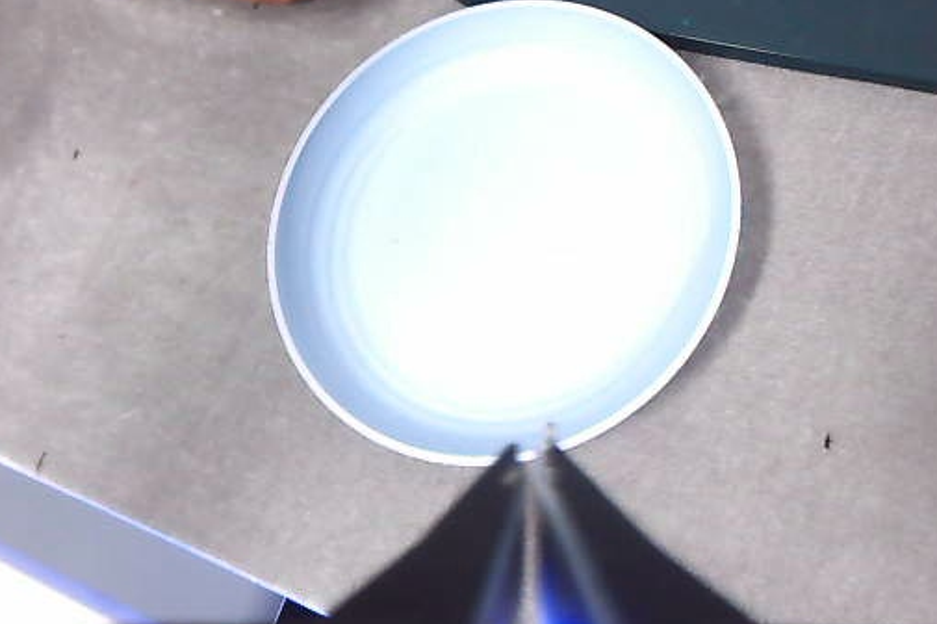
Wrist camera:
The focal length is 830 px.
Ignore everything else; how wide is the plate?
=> 7.8 inches, roughly.
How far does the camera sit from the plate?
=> Its depth is about 14.3 inches.
